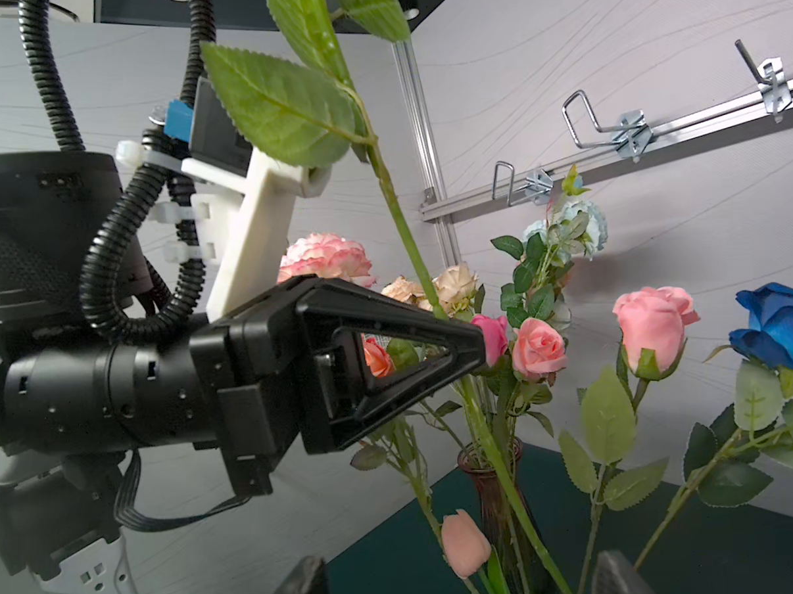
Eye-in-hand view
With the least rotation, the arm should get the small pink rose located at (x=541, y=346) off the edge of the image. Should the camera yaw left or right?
left
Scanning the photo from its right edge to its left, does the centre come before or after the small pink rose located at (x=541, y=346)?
after
